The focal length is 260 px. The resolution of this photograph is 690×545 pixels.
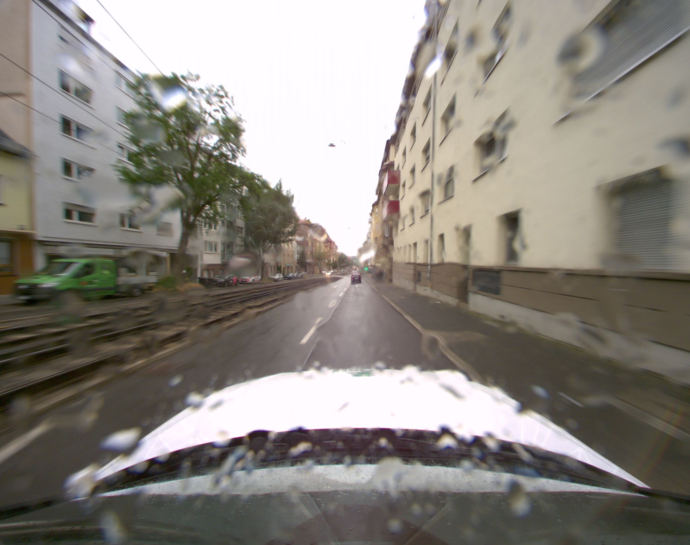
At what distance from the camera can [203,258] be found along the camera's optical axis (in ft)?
102

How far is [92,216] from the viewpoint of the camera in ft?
60.8

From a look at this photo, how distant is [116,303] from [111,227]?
10342mm

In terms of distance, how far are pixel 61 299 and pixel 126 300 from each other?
2547 mm

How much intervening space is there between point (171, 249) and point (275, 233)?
14.3 meters

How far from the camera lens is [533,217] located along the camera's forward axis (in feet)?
19.2

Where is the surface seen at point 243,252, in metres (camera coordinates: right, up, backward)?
(-17.38, 2.96, -42.28)

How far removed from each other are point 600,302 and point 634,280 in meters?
0.65

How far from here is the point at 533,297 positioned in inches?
228

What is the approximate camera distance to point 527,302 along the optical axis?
598cm

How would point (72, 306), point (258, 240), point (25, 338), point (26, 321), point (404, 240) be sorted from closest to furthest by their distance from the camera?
point (25, 338) < point (26, 321) < point (72, 306) < point (404, 240) < point (258, 240)

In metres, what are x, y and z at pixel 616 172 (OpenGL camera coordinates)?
(4.13, 1.51, -3.99)

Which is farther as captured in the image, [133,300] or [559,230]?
[133,300]

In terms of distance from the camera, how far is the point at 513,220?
757cm

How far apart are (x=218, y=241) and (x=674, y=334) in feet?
126

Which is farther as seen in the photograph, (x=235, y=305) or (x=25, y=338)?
(x=235, y=305)

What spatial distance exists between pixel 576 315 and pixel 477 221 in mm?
4689

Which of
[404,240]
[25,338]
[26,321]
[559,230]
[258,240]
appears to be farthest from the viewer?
[258,240]

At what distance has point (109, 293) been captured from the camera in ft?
47.7

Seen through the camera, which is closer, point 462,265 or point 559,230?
point 559,230

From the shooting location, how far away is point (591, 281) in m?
4.37

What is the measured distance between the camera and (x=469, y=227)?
9.54 metres

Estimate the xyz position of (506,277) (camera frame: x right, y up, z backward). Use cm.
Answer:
(418, -17, -688)
